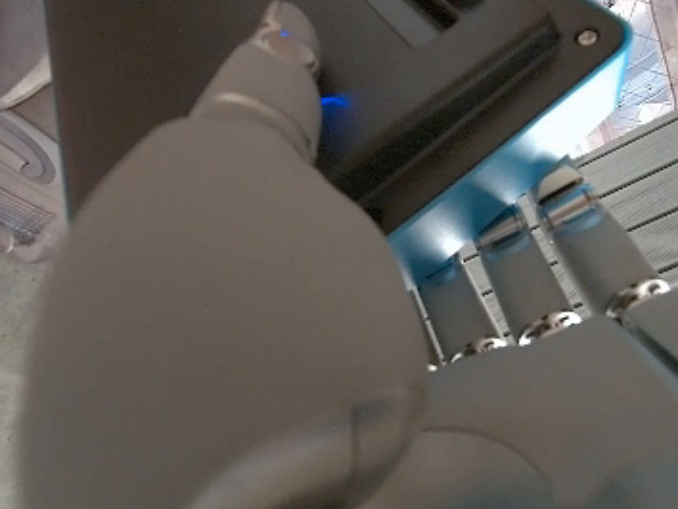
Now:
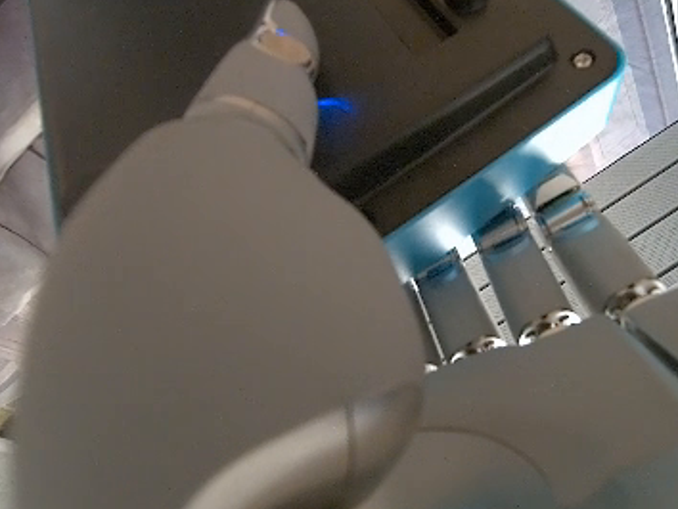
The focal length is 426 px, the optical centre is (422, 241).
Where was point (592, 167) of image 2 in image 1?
out of view
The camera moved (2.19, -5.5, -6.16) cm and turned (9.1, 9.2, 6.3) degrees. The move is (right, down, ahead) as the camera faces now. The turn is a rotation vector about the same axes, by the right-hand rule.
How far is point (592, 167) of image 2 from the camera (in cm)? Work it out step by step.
Same point in image 1: out of view, so can't triangulate
Estimated depth ~ 107.3 cm
